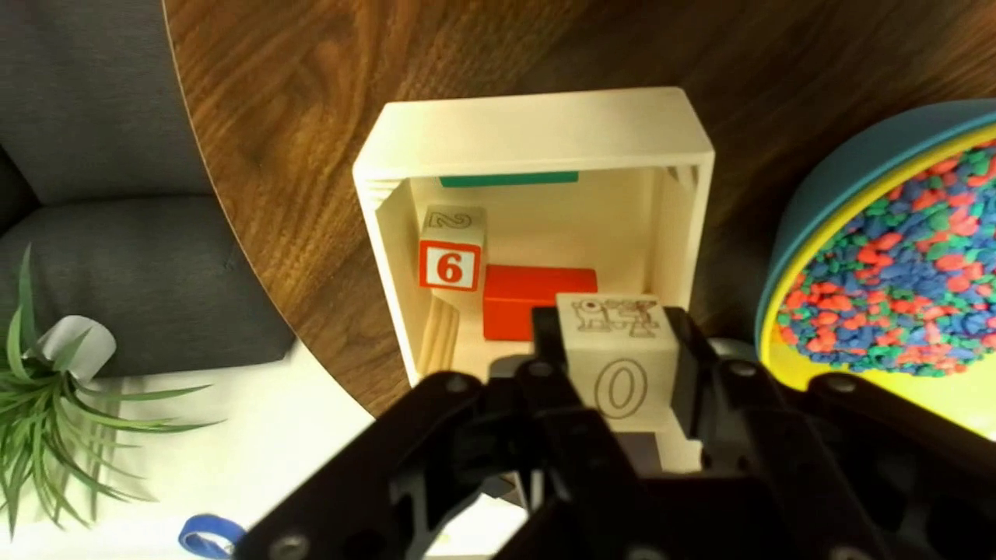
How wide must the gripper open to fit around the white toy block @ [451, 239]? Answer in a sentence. Width-wise, the white toy block @ [451, 239] comes in at 3.0 centimetres.
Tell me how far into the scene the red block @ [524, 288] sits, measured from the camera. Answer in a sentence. In this image, the depth of the red block @ [524, 288] is roughly 29.9 centimetres.
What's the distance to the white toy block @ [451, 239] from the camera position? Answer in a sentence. The estimated depth of the white toy block @ [451, 239] from the camera is 26.8 centimetres.
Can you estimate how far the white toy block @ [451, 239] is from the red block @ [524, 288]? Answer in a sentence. As the crow flies, the red block @ [524, 288] to the white toy block @ [451, 239] is 5.2 centimetres.
